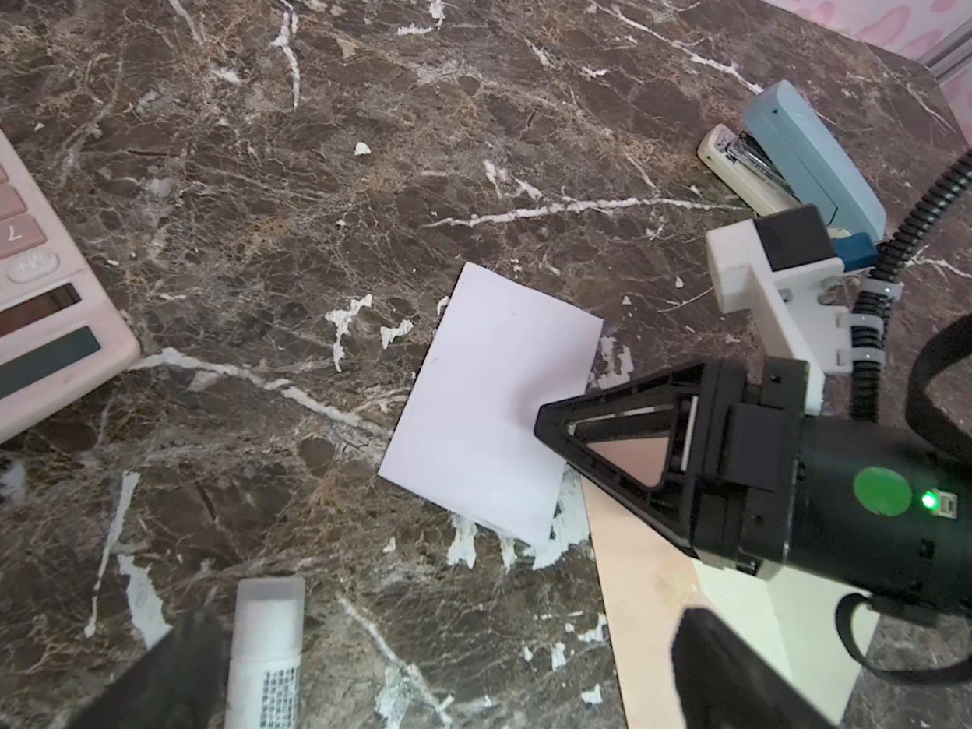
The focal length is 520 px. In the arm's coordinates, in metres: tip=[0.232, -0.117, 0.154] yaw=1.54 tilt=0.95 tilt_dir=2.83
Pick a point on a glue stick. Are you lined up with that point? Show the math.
Glue stick: pixel (270, 600)
Where the gripper would land if lowered vertically: (316, 617)
Offset right in the picture ~ -0.020 m
Offset up in the picture ~ 0.005 m
Picture right, in the arm's axes = (cos(yaw), sin(yaw)) = (cos(1.54), sin(1.54)) = (0.031, 1.000)
Picture up, in the arm's axes = (-sin(yaw), cos(yaw)) = (-1.000, 0.031)
Move = offset right * picture right + offset up * picture up = -0.020 * (0.031, 1.000) + 0.005 * (-1.000, 0.031) = (-0.006, -0.020) m
Target = tip + move = (0.232, -0.117) + (-0.006, -0.020) = (0.226, -0.137) m
Length of the move = sqrt((-0.006)**2 + (-0.020)**2) = 0.021 m
Lined up (within 0.02 m)? 0.021 >= 0.02, so no
